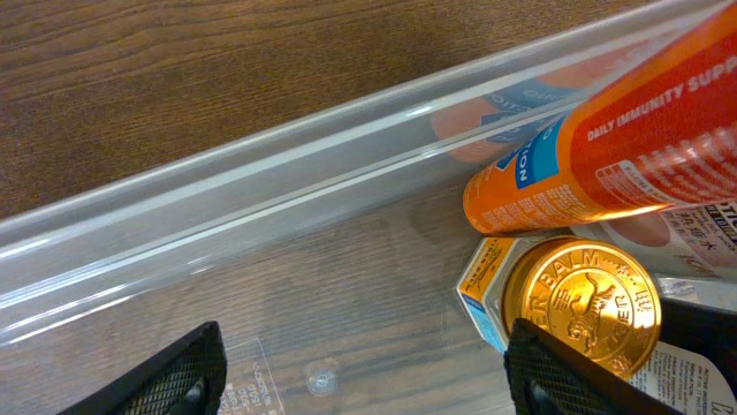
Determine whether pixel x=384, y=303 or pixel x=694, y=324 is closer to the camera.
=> pixel x=694, y=324
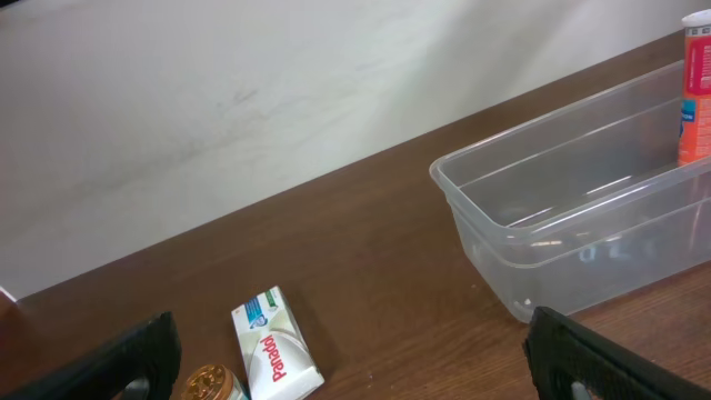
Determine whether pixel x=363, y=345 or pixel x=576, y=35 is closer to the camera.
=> pixel x=363, y=345
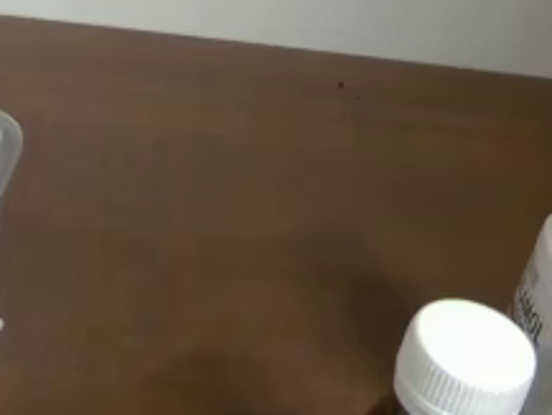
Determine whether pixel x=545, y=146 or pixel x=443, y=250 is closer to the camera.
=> pixel x=443, y=250
